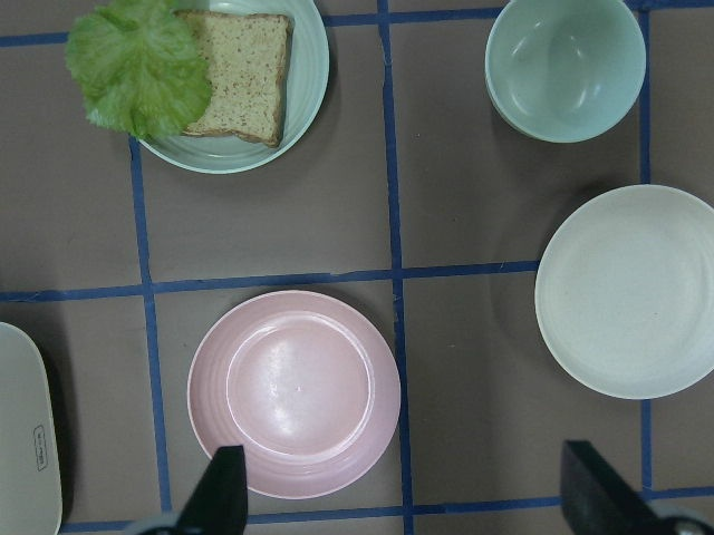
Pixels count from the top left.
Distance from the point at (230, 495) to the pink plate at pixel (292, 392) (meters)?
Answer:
0.415
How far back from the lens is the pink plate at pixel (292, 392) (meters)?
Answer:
0.527
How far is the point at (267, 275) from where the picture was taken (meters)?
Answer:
0.512
